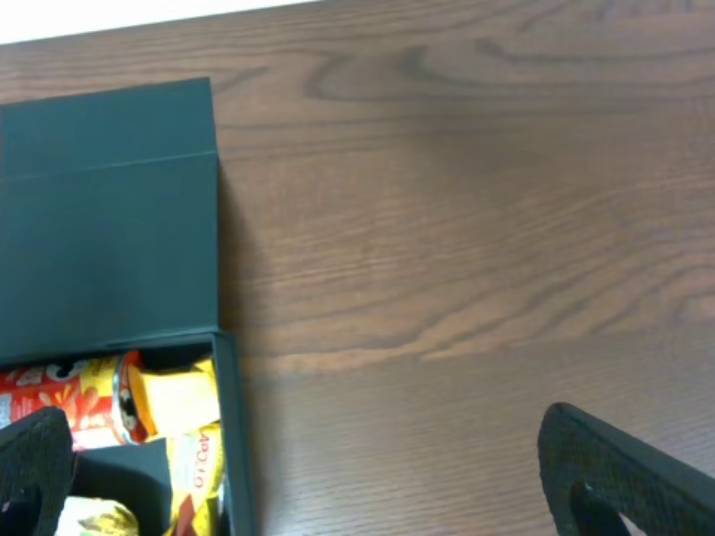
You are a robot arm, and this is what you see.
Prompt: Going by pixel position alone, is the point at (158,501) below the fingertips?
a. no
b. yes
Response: b

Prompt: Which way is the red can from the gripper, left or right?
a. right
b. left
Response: b

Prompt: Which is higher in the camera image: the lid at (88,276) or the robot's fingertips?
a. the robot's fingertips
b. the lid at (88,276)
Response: b

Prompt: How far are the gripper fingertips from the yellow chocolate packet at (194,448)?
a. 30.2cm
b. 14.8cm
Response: a

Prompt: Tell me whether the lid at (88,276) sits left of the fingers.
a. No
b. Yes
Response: b

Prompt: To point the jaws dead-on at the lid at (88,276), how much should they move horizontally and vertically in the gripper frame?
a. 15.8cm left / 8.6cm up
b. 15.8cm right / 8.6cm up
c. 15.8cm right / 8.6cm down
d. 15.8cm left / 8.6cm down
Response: d

